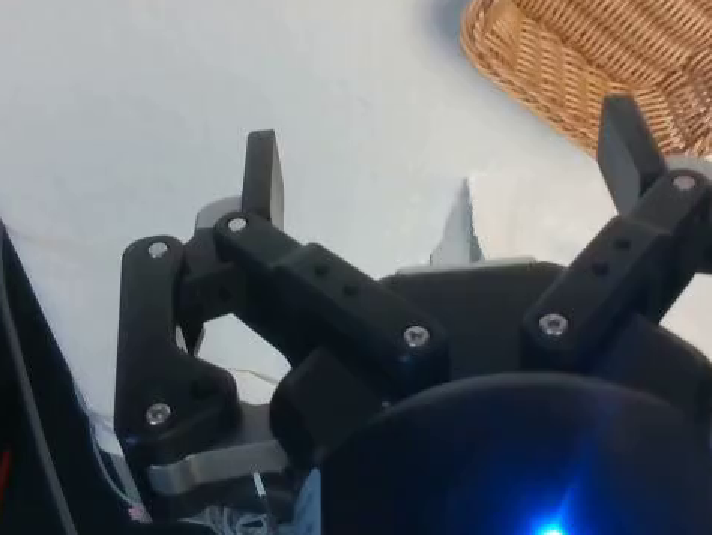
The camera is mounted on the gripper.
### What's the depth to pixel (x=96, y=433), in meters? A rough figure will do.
Close to 0.94 meters.

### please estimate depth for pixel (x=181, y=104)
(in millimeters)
Estimated at 646 millimeters.

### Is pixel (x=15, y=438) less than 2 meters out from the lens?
yes

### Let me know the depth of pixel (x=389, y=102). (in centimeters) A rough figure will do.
I'd estimate 65 centimeters.

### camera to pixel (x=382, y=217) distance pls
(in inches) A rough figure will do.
It's about 29 inches away.

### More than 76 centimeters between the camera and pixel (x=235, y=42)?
no

